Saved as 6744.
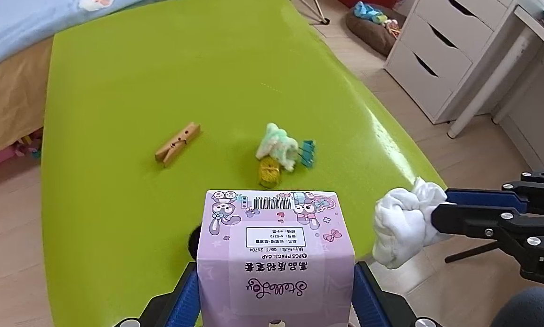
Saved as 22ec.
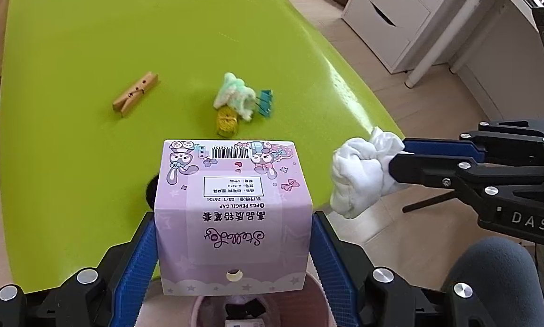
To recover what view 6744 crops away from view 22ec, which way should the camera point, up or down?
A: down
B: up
A: down
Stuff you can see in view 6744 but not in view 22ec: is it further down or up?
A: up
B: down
A: up
